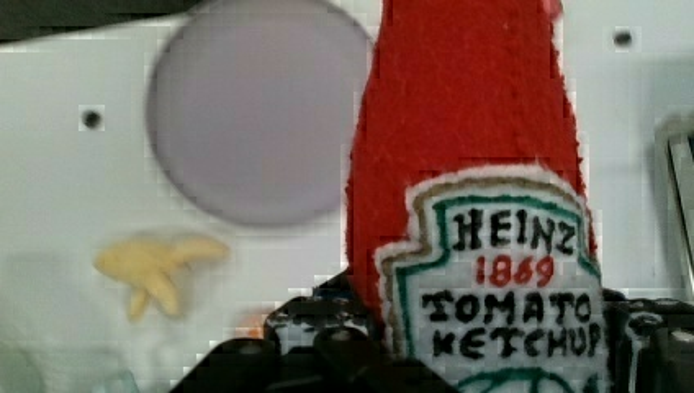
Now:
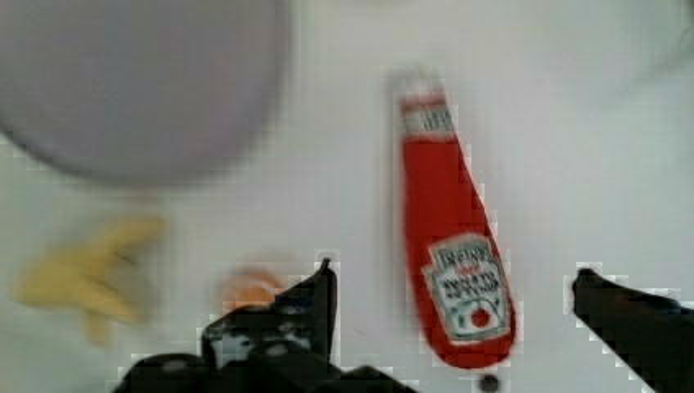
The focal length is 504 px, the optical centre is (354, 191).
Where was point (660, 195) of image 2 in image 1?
hidden
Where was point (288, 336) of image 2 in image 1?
on the gripper
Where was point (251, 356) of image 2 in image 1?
on the gripper
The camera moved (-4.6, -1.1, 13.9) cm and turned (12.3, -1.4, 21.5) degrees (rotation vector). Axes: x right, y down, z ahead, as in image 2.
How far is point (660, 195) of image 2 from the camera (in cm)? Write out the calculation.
Same point in image 1: hidden, so can't triangulate
Depth by eye ≈ 35.2 cm
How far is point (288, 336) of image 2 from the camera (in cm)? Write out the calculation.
Same point in image 1: it moves with the camera, so can't triangulate
Depth by eye ≈ 11.0 cm
